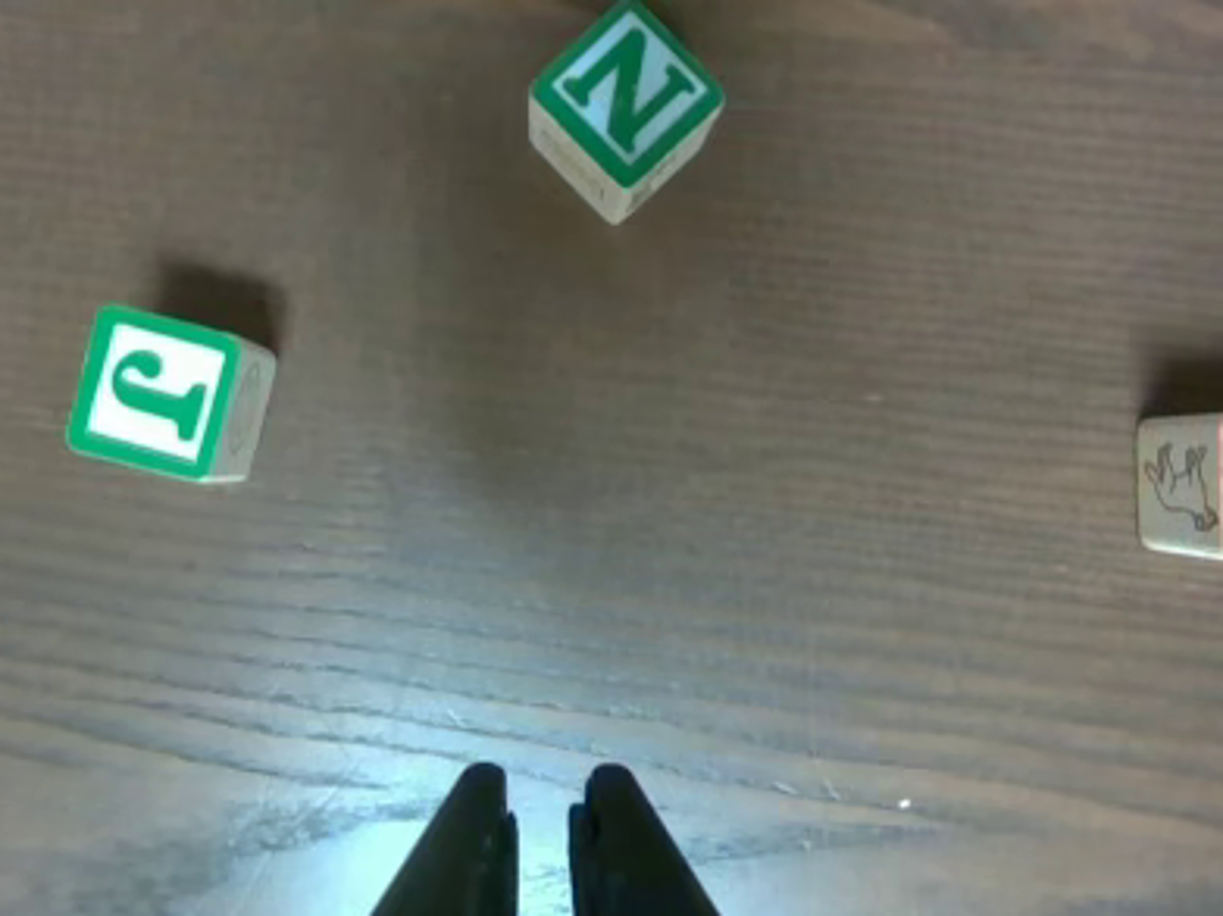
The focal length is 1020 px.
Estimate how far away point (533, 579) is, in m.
0.23
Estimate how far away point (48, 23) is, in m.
0.23
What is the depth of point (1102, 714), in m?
0.23
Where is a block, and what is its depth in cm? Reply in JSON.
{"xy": [624, 101], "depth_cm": 20.2}
